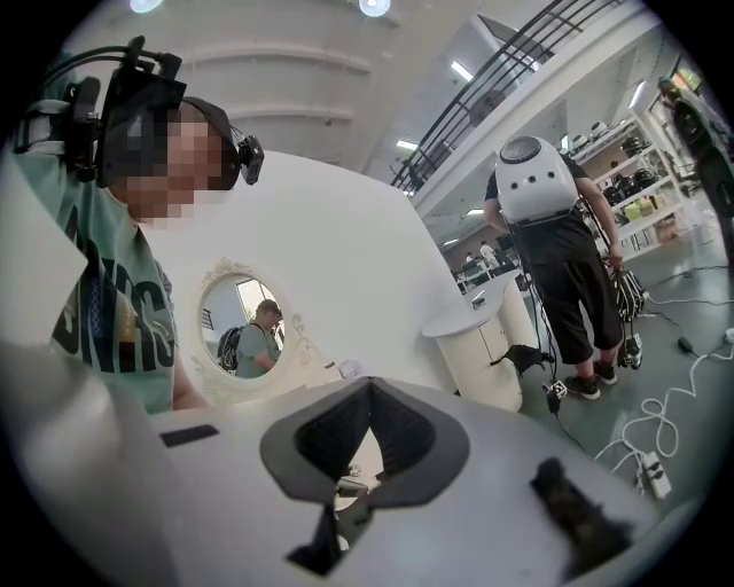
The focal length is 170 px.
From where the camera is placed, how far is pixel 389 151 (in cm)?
492.9

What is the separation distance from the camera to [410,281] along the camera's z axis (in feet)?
4.510

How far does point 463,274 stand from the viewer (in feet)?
21.721

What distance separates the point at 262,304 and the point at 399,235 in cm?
122.2

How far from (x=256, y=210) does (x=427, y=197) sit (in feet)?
12.099

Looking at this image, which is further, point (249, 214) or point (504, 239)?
point (504, 239)

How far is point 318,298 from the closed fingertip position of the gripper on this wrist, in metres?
0.943

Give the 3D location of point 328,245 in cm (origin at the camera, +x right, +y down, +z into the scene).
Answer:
(-28.3, -32.3, 114.2)

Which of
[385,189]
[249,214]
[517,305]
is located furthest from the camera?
[385,189]

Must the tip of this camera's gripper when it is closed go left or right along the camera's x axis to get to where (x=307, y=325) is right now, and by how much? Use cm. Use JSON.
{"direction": "left", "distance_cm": 34.1}

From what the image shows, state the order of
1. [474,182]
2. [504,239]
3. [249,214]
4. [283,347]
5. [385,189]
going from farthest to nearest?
[504,239], [474,182], [385,189], [249,214], [283,347]

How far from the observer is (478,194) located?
4.220 m

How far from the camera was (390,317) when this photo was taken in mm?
1190

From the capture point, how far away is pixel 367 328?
108.6cm

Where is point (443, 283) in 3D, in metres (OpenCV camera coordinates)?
(0.699, -0.088, 1.567)

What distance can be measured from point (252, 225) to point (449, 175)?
360.7 centimetres

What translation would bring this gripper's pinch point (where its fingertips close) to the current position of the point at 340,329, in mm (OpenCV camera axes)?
(-170, 166, 898)

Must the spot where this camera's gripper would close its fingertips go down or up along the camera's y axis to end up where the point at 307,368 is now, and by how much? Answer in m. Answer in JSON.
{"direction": "down", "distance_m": 0.355}

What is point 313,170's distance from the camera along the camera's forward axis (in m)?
1.320

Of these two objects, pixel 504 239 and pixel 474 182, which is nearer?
pixel 474 182

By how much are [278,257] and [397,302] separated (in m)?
0.863

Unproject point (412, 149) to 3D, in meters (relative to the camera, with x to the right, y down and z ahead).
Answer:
(1.560, -5.274, 5.172)

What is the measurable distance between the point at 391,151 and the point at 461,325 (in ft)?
21.405

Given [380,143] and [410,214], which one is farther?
[380,143]

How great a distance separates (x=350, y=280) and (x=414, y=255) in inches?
27.32

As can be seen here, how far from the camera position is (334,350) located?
0.952 meters

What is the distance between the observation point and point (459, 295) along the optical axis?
1.637 m
